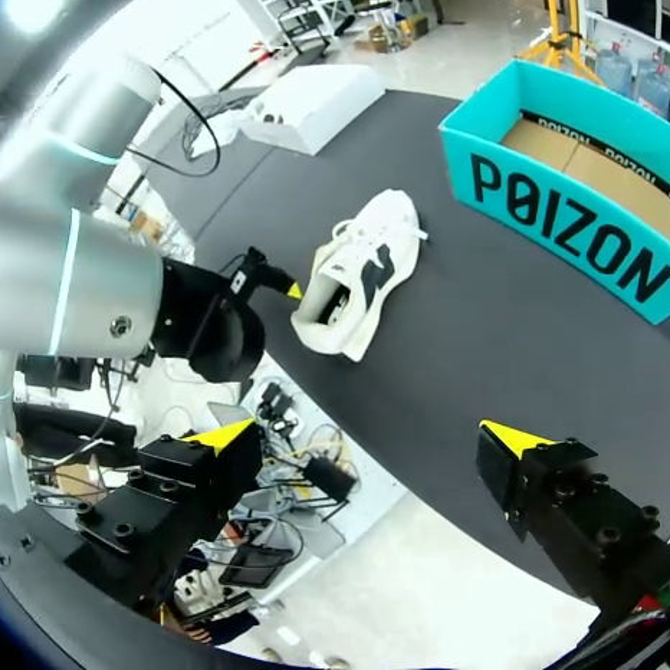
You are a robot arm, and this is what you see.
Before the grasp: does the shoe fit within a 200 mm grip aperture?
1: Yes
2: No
1

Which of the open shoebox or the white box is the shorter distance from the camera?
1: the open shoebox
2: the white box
1

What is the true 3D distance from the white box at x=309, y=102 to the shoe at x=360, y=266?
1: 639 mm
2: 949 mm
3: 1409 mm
1

